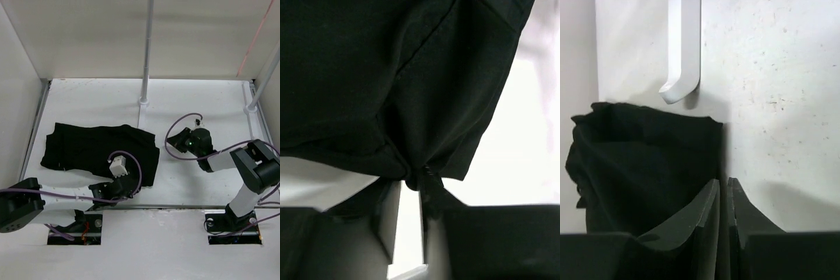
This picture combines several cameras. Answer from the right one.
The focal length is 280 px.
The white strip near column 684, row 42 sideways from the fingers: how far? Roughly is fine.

38mm to the left

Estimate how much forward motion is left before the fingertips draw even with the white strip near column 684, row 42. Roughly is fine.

Approx. 145mm

